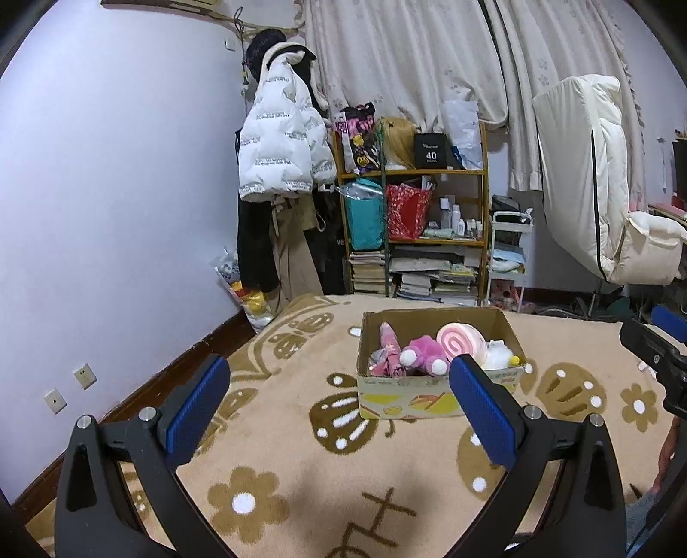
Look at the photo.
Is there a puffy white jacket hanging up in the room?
Yes, there is.

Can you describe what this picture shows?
A gripper's dark jaws with blue pads frame a cardboard box of pink, purple and white items on a beige flower-patterned covering, with hanging coats, a cluttered shelf and pale curtains behind.

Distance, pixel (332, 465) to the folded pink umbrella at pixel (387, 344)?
A straight line from pixel (332, 465) to the folded pink umbrella at pixel (387, 344) would be 19 centimetres long.

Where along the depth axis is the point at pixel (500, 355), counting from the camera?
From the viewpoint of this photo, the point at pixel (500, 355) is 33 centimetres away.

